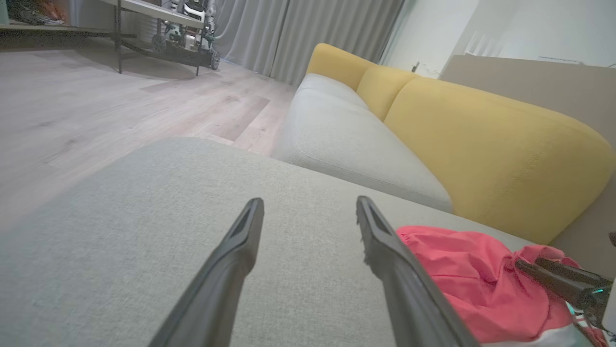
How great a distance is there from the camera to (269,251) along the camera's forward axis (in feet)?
0.854

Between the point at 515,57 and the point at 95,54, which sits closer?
the point at 515,57

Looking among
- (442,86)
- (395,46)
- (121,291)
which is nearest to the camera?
(121,291)

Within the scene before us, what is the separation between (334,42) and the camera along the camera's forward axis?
3.198 meters

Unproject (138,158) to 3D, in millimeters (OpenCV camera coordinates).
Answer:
(-253, -13, 353)

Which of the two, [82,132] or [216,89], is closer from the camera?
[82,132]

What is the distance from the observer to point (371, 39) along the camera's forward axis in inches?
124.96

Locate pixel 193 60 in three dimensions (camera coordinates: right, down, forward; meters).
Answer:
(-1.122, -1.073, 2.329)

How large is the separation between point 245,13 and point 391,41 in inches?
75.74

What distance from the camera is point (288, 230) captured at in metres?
0.297

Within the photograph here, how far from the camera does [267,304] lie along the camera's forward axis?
0.692 ft

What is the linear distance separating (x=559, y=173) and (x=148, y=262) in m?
0.899

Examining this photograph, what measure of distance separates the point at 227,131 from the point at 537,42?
71.29 inches

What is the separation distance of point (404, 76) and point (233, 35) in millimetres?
2560

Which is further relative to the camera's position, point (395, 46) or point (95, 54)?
point (395, 46)

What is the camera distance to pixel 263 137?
146.8 cm

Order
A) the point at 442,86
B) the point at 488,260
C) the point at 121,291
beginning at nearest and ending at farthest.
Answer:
the point at 121,291, the point at 488,260, the point at 442,86

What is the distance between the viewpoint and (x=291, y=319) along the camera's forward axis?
0.207m

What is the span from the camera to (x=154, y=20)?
2462 mm

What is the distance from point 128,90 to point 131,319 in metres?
1.658

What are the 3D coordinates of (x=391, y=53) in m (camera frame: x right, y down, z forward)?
(1.038, -1.388, 2.850)

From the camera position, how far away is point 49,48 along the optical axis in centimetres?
157.4

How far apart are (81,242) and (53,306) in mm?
64
